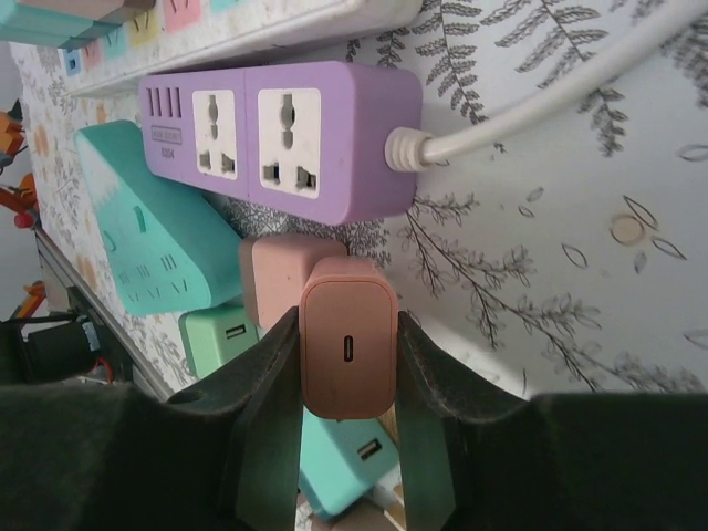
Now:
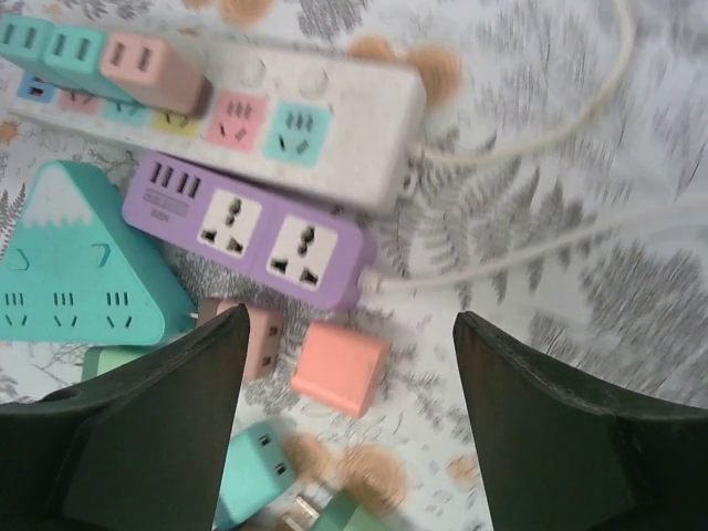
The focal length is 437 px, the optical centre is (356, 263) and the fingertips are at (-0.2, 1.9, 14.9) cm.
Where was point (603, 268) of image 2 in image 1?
out of view
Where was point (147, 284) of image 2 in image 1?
[181, 240]
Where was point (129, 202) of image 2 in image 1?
[147, 149]
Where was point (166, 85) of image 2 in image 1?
out of view
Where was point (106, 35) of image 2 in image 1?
out of view
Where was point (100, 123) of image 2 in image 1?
[106, 69]
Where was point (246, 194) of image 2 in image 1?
[216, 83]
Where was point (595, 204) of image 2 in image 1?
out of view
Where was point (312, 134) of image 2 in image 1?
out of view
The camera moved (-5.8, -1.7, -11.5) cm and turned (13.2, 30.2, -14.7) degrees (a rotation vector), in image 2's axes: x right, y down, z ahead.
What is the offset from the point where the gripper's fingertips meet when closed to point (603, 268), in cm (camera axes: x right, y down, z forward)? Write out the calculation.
In image 1: out of view, so can't triangulate
Estimated depth ~ 22.5 cm
Right of the camera ~ 12.9 cm
Down from the camera ~ 0.2 cm
Offset = (right, down, depth) - fingertips = (12.9, 0.2, 22.5) - (-0.2, 1.9, 14.9) = (13.1, -1.7, 7.6) cm
Between the fingers? no
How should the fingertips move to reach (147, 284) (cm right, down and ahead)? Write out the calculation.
In image 1: (181, 240)
Lens distortion: small
With the camera's turn undone = (181, 240) rotated by (-13.2, -30.2, 14.7) degrees = (-197, 250)
Shift in x = -197 - 147 = -344 px
Pixels from centre = -197 - 356 = -553 px
Depth = (focal length * move right - pixels from centre * move ahead) / shift = (437 * (-5.8) - (-553) * (-11.5)) / (-344) = (-2534.6 - 6359.5) / (-344) = -8894.1 / (-344) = 25.9 cm
Right of the camera = (x - centre x) * depth / focal length = (147 - 356) * 25.9 / 437 = -12.4 cm
Down from the camera = (y - centre y) * depth / focal length = (284 - 263) * 25.9 / 437 = 1.2 cm
Offset = (right, down, depth) - fingertips = (-12.4, 1.2, 25.9) - (-0.2, 1.9, 14.9) = (-12.2, -0.7, 11.0) cm
Between the fingers? no
